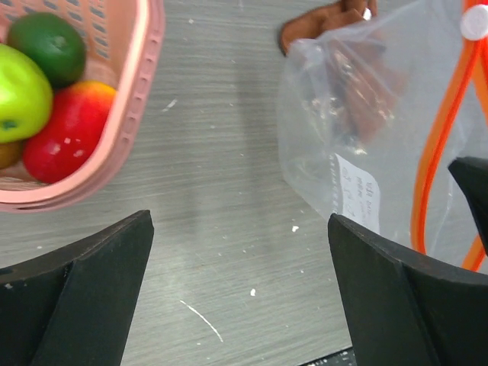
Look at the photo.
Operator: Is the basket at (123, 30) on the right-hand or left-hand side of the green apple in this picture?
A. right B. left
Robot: A
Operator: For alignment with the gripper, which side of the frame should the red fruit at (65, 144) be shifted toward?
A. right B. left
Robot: A
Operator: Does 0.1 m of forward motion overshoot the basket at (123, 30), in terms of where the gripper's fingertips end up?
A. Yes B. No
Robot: B
